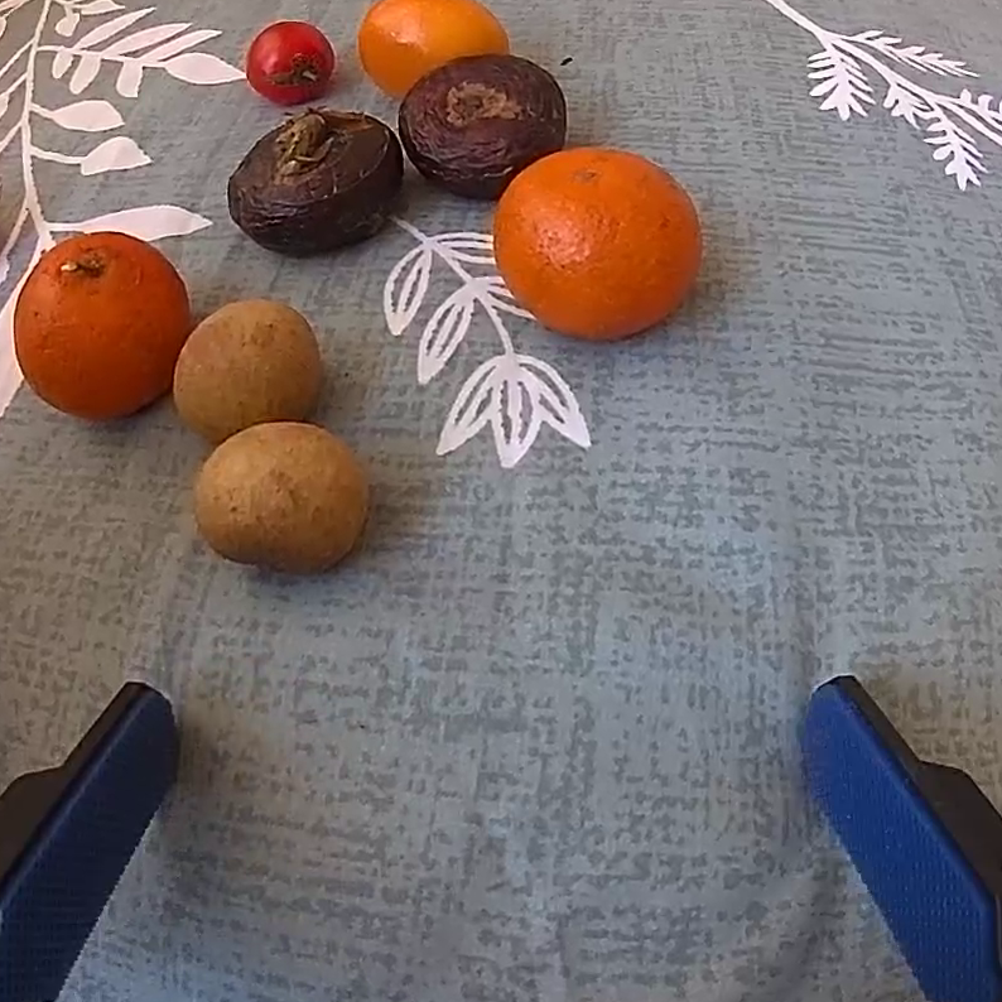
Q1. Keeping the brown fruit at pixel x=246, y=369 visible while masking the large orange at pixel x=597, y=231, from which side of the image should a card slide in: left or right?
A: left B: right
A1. B

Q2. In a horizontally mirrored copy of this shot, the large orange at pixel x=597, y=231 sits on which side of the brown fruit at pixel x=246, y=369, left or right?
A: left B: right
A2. A

